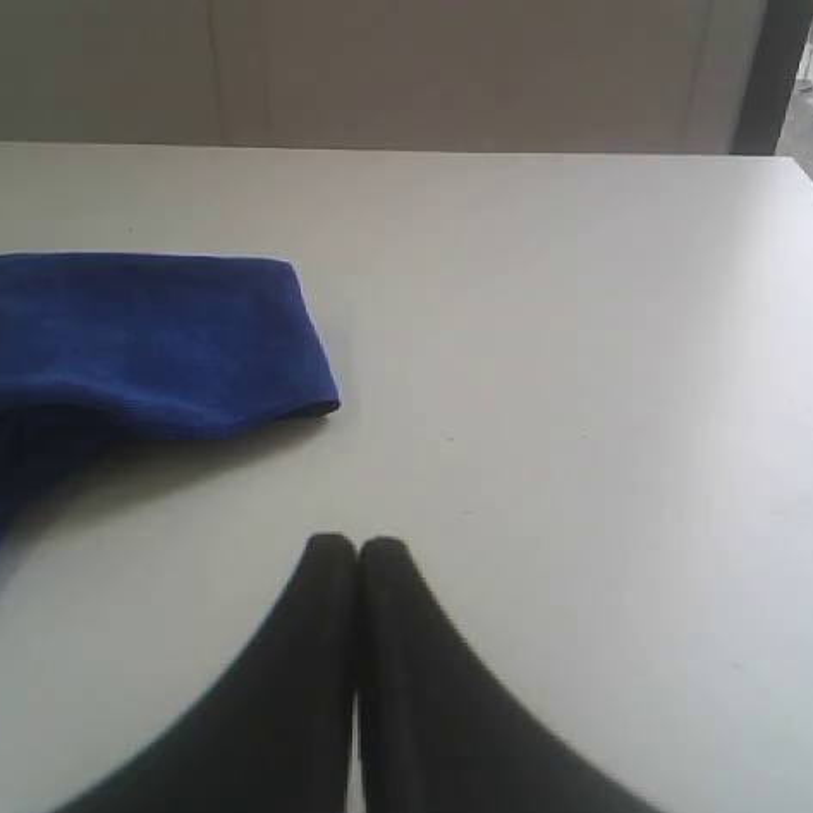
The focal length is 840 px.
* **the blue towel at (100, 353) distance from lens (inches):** 14.8
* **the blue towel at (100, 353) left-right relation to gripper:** left
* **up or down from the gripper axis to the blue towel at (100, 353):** down
